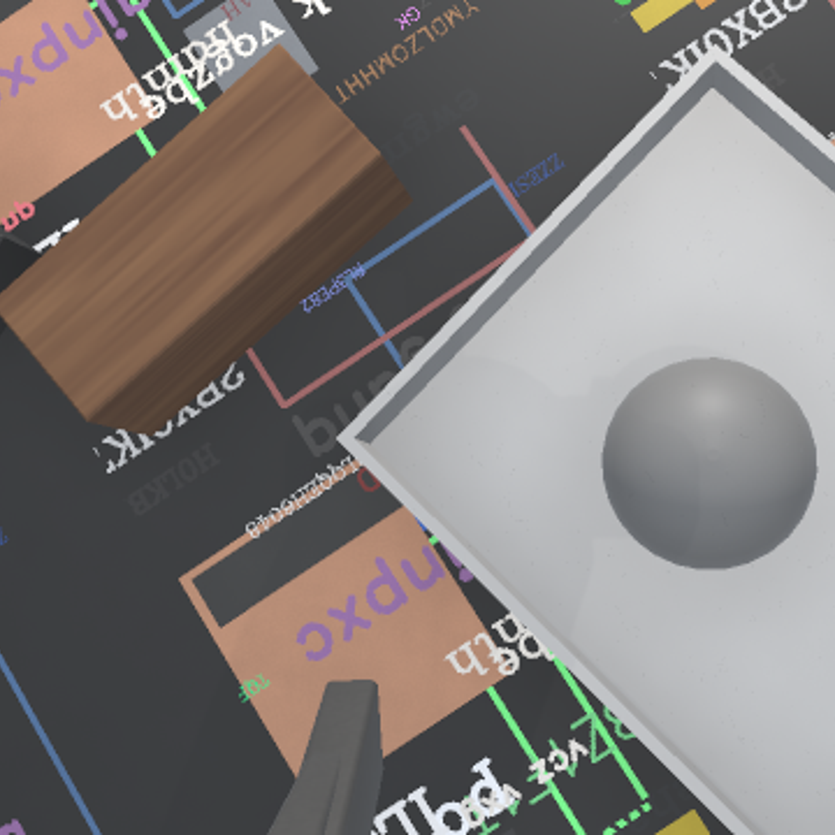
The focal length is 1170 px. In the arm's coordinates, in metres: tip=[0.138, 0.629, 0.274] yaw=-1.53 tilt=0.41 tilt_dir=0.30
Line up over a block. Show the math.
Block: at (202, 249)
Where the gripper would land: (643, 607)
Offset right in the picture ≈ -0.137 m
Offset up in the picture ≈ 0.119 m
Picture right, in the arm's axes = (cos(yaw), sin(yaw)) = (cos(-1.53), sin(-1.53)) = (0.041, -0.999)
Picture up, in the arm's axes = (-sin(yaw), cos(yaw)) = (0.999, 0.041)
Move = offset right × picture right + offset up × picture up = -0.137 × (0.041, -0.999) + 0.119 × (0.999, 0.041) = (0.113, 0.142) m
New position = tip + move = (0.138, 0.629) + (0.113, 0.142) = (0.251, 0.771) m
Length of the move = √(0.113² + 0.142²) = 0.181 m
Lined up before the move (within 0.02 m)? 0.181 ≥ 0.02, so no
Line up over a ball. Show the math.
Ball: at (708, 462)
Where the gripper would land: (643, 607)
Offset right in the picture ≈ 0.021 m
Offset up in the picture ≈ 0.043 m
Picture right, in the arm's axes = (cos(yaw), sin(yaw)) = (cos(-1.53), sin(-1.53)) = (0.041, -0.999)
Picture up, in the arm's axes = (-sin(yaw), cos(yaw)) = (0.999, 0.041)
Move = offset right × picture right + offset up × picture up = 0.021 × (0.041, -0.999) + 0.043 × (0.999, 0.041) = (0.044, -0.019) m
New position = tip + move = (0.138, 0.629) + (0.044, -0.019) = (0.182, 0.610) m
Length of the move = √(0.044² + (-0.019)²) = 0.048 m
Lined up before the move (within 0.02 m)? 0.048 ≥ 0.02, so no
